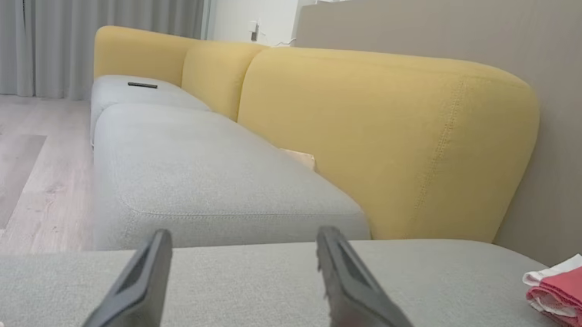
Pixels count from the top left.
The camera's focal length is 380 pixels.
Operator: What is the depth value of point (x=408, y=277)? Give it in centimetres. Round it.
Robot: 48 centimetres
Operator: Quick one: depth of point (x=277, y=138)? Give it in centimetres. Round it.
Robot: 137 centimetres
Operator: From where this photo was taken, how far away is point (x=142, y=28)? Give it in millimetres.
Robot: 3401 millimetres
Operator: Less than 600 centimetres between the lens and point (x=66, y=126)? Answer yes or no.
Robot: yes
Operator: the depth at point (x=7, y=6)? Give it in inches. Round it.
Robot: 112 inches
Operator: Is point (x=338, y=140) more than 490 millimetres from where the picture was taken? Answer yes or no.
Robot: yes
